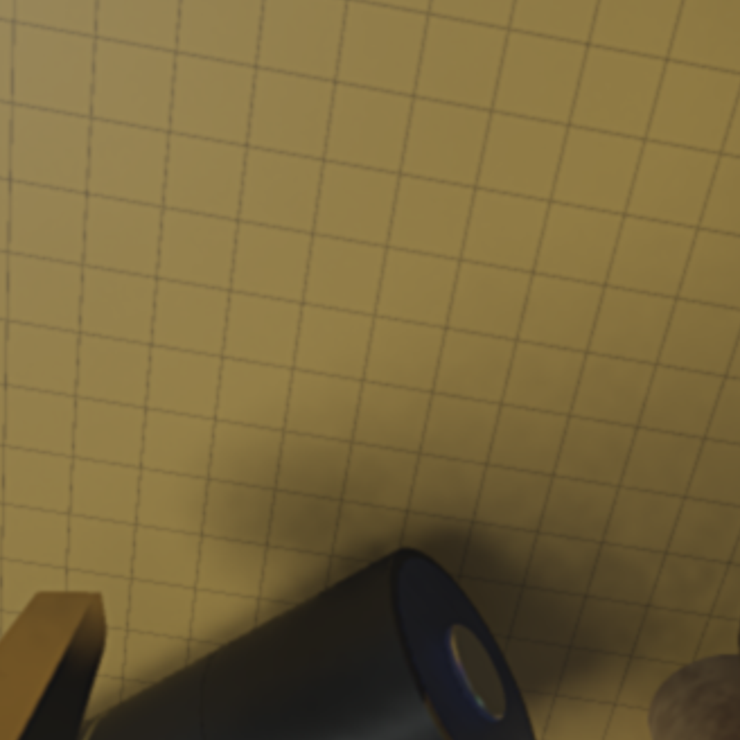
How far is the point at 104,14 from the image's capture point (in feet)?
0.37

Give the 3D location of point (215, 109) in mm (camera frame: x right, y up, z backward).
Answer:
(-16, 27, -117)

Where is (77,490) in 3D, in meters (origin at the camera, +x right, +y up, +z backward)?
(-0.036, -0.015, -0.137)

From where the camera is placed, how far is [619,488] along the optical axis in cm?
13.4

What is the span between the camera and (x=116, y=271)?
0.411ft

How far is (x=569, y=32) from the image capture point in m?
0.11

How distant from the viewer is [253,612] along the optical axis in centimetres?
14.3

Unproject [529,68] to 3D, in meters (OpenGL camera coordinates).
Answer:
(0.016, 0.031, -0.114)

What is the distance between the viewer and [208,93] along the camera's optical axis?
0.12 m

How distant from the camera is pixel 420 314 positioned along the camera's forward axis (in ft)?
0.41

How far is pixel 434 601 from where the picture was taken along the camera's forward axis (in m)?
0.13

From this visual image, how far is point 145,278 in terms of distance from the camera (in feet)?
0.41
